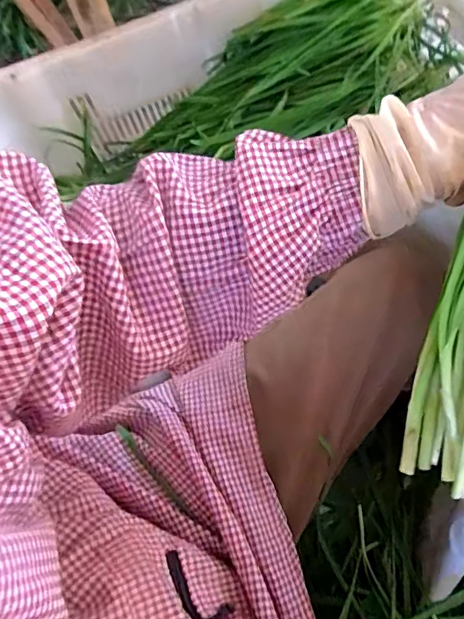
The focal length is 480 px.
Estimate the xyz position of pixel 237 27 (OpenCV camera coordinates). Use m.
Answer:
(0.018, -0.411, 0.737)

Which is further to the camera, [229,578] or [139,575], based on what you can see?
[229,578]

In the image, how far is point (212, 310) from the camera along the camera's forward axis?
311mm

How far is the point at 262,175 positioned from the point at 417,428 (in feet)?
0.530

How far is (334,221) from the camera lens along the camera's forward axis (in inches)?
10.41

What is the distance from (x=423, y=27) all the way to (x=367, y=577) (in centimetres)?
70.2

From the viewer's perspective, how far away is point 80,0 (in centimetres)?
86.3

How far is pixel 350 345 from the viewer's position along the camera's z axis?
1.274 feet

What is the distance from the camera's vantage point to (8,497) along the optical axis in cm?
24.6

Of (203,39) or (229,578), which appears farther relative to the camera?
(203,39)

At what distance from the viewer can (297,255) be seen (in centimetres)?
26.2

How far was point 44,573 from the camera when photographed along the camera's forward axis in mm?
227

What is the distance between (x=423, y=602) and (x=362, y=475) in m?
0.141

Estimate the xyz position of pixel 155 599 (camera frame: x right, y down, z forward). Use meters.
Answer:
(-0.041, 0.169, 0.288)

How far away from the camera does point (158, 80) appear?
79.1cm

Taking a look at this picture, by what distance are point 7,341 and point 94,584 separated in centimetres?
16.7

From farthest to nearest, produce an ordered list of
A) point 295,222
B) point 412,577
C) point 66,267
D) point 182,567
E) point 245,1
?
point 245,1 > point 412,577 > point 182,567 > point 295,222 > point 66,267

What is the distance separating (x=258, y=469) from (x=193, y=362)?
11.0 centimetres

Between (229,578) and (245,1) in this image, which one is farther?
(245,1)

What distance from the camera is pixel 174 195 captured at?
0.901ft

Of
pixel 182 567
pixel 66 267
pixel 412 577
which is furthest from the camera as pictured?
pixel 412 577

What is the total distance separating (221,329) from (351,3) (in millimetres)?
570

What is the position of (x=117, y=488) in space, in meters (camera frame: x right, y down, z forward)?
(-0.079, 0.133, 0.375)
